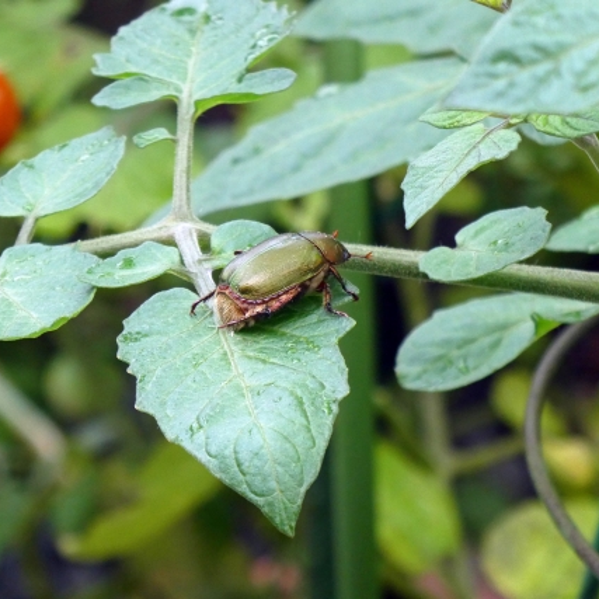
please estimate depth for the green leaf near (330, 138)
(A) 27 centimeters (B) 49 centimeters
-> A
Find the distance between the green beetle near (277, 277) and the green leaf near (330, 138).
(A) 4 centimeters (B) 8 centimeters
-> B
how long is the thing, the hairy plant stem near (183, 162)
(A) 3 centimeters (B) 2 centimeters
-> B
